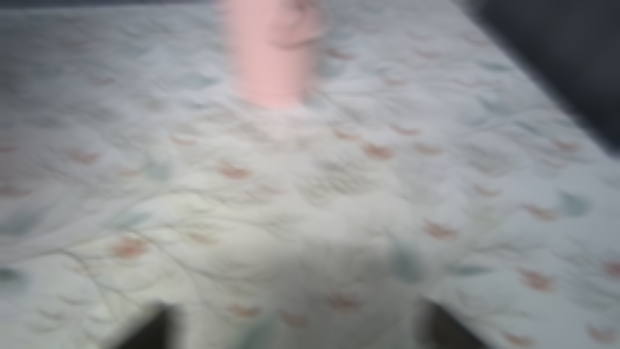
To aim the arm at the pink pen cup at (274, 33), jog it 2.5 cm to the left and 9.3 cm up.
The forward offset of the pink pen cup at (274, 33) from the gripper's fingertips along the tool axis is 15.9 cm.
